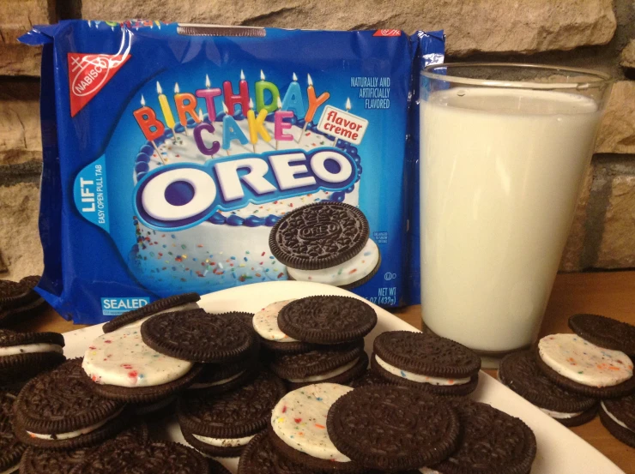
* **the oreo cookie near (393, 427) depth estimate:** 32.4 centimeters
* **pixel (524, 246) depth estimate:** 38.3 centimeters
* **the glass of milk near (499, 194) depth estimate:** 37.2 centimeters
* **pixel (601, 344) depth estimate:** 38.4 centimeters
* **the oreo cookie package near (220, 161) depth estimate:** 43.5 centimeters
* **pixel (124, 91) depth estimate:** 42.0 centimeters
